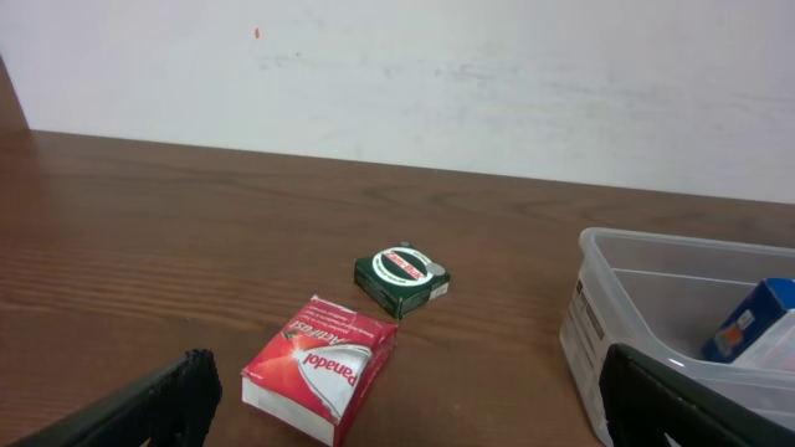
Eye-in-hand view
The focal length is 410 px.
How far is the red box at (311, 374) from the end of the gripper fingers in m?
0.170 meters.
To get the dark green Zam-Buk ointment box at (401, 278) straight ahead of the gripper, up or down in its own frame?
Down.
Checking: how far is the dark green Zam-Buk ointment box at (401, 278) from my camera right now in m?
0.347 meters.
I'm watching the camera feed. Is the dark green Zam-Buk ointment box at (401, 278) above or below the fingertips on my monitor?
Above.
